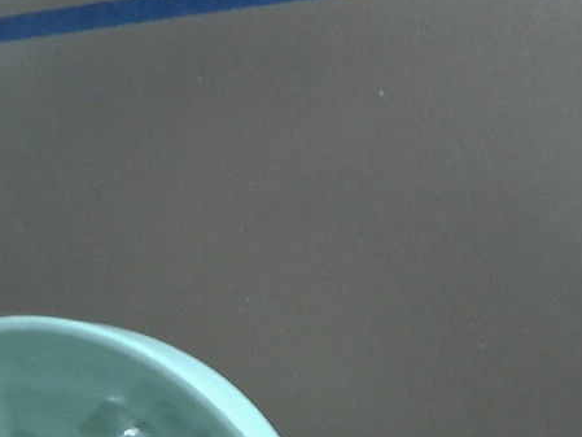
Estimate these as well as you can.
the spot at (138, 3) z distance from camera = 22 centimetres
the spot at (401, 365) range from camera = 19 centimetres
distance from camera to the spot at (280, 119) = 21 centimetres
